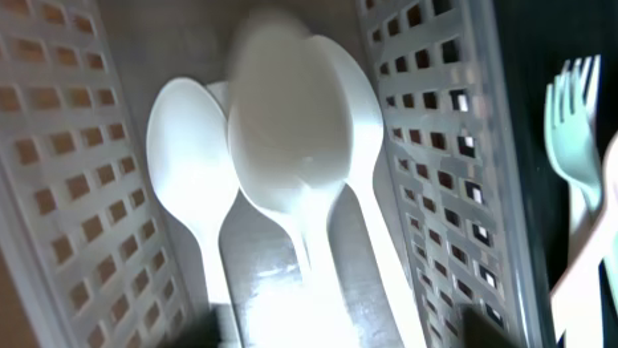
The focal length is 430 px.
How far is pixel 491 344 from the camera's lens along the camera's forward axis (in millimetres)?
70

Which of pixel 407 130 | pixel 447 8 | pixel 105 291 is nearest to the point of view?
pixel 447 8

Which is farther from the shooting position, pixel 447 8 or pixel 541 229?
pixel 541 229

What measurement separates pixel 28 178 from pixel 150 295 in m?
0.070

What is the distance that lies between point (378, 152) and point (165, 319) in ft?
0.374

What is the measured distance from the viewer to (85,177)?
0.461 feet

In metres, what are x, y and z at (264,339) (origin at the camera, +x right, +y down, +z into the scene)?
(-0.021, 0.080, 0.209)

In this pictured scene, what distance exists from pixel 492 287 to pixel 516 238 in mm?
23

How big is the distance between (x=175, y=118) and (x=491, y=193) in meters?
0.133

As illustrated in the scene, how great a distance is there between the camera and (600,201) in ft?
0.623

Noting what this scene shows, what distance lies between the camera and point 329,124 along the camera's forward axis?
193mm

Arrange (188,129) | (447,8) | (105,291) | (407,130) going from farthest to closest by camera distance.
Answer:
(188,129) → (407,130) → (105,291) → (447,8)

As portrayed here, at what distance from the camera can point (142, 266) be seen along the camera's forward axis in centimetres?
16.5

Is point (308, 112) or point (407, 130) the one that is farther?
point (308, 112)

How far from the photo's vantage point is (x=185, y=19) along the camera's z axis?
183 mm

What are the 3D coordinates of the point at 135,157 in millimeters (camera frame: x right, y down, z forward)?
(-73, -7, 187)

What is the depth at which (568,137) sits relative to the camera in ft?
0.613

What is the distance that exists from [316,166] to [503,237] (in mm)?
98

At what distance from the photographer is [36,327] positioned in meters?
0.110

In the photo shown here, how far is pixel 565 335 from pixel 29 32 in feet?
0.847

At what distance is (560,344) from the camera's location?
0.707ft

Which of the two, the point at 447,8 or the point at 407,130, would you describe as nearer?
the point at 447,8

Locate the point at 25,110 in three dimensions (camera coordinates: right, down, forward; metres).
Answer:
(-0.075, -0.017, 0.118)
